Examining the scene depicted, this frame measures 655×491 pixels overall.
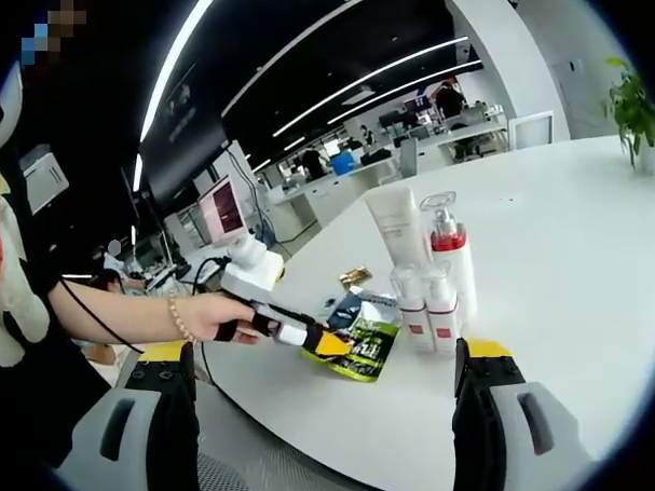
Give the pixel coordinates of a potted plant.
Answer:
(635, 107)

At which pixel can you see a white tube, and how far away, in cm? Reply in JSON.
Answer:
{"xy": [394, 226], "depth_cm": 24.3}

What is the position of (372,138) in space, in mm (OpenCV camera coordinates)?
(1162, -2716, 5298)

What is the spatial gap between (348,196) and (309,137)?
3259mm

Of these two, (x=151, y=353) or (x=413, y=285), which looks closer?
(x=151, y=353)

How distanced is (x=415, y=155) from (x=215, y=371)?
2120mm

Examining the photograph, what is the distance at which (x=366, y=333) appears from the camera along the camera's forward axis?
0.317 meters

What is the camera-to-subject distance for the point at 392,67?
13.071 feet

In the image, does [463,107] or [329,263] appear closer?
[329,263]

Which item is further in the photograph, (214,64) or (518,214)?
(214,64)

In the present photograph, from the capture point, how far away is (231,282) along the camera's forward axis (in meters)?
0.254

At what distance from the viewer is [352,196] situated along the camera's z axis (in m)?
2.868

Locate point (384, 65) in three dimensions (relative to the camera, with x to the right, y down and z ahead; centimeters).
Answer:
(120.1, -371.1, 352.3)

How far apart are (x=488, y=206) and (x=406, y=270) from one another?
43.3cm

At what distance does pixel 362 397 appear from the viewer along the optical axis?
8.89 inches

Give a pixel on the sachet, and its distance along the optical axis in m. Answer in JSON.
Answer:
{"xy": [366, 344], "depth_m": 0.298}

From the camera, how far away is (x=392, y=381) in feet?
0.751

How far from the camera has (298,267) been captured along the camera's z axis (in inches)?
27.97

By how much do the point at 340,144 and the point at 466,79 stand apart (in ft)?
13.572

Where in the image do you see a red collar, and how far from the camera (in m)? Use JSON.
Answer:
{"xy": [447, 242], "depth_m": 0.206}

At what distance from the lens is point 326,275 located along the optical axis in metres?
0.569
